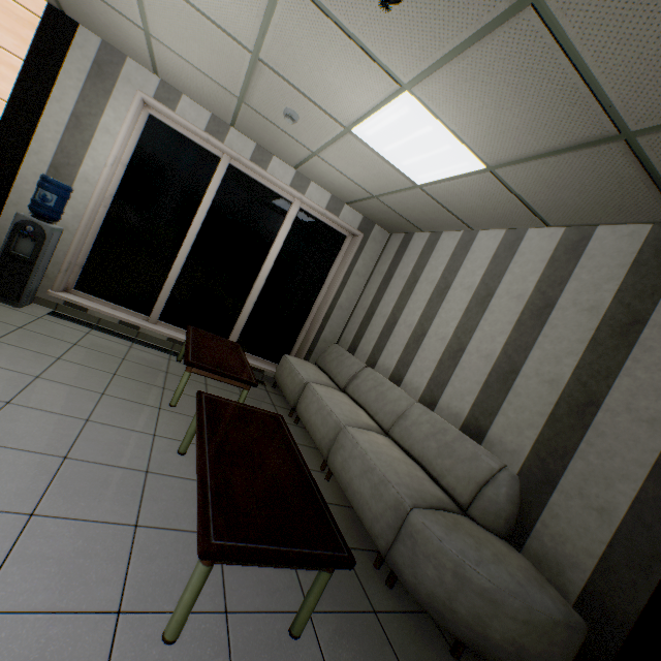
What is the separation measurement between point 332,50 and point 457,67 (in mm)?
927

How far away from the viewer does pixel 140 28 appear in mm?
3305

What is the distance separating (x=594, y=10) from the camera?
56.5 inches

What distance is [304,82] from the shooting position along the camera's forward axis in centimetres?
288

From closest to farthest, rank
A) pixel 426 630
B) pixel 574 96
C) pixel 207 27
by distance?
pixel 574 96
pixel 426 630
pixel 207 27

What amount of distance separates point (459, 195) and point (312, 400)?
2909 mm

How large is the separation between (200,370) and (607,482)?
3.47 m

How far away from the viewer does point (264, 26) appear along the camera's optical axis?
2.47 m

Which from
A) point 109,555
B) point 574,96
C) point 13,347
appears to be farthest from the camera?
point 13,347

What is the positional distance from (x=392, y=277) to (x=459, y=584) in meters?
4.08

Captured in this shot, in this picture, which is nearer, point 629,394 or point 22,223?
point 629,394

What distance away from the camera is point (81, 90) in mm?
3971

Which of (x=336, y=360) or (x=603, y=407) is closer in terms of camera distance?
(x=603, y=407)

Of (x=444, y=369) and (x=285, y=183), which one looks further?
(x=285, y=183)

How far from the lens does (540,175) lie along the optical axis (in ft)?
8.52

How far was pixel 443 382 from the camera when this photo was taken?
144 inches

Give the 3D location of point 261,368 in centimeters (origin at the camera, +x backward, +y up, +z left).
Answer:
(-556, -63, 116)

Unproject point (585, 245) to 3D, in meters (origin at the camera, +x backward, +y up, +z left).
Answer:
(-2.92, 0.75, -2.25)

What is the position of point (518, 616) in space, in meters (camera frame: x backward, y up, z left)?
(-1.94, -1.68, -1.11)

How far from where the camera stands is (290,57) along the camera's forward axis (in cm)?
265

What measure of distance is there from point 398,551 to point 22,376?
10.8ft

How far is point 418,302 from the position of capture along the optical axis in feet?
14.9

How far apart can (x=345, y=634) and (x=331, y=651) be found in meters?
0.16
